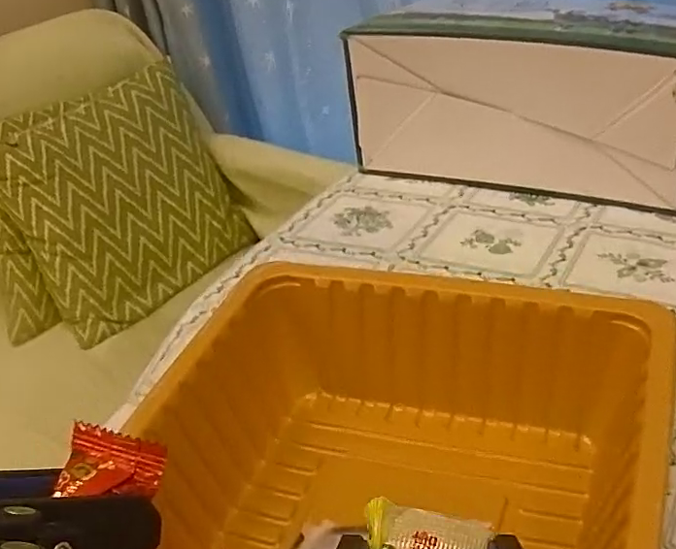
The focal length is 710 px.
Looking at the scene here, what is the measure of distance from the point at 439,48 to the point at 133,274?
0.703 meters

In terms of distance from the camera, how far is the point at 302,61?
1.143 meters

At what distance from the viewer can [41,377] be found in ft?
3.257

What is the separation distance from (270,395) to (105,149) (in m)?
0.839

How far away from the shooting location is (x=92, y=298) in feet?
3.419

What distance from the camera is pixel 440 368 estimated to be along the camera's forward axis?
327 millimetres

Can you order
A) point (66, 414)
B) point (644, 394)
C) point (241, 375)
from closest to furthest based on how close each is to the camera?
point (644, 394) < point (241, 375) < point (66, 414)

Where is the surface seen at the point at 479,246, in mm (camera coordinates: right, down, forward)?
(89, -18, 459)

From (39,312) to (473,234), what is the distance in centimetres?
81.7

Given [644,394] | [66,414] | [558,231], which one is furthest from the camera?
[66,414]

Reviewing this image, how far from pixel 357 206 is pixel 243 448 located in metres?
0.257

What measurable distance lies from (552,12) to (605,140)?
13.0cm

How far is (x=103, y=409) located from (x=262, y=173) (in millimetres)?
446

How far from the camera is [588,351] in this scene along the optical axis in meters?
0.295

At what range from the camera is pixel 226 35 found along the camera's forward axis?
1250 millimetres

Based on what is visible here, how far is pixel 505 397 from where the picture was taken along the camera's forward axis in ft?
1.046

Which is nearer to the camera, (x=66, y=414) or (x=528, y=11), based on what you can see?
(x=528, y=11)

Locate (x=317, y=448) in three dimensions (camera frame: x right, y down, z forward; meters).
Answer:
(-0.010, 0.080, 0.331)

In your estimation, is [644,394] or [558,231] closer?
[644,394]

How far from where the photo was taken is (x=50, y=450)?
859 millimetres

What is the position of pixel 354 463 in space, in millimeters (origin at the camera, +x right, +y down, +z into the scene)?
(7, 85, 320)

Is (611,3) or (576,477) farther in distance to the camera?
(611,3)

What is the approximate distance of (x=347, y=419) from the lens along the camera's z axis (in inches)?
13.49
